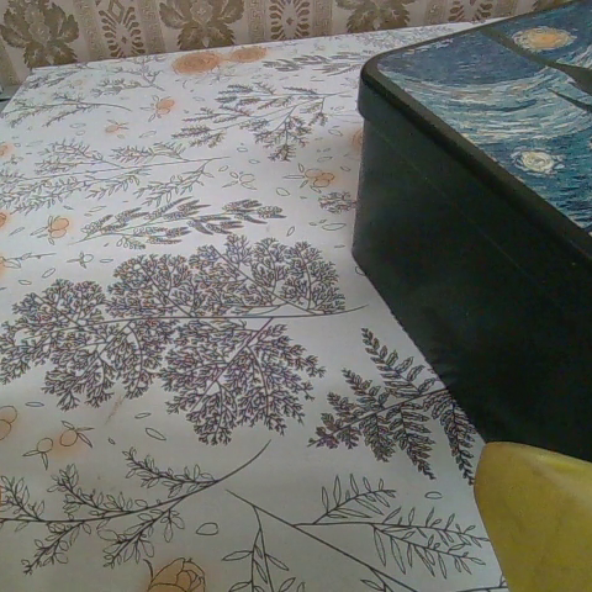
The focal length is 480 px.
the painted tin box at pixel (x=486, y=233) left-right relation to gripper	right
remaining stroke from the gripper tips to the painted tin box at pixel (x=486, y=233)	4.8 centimeters
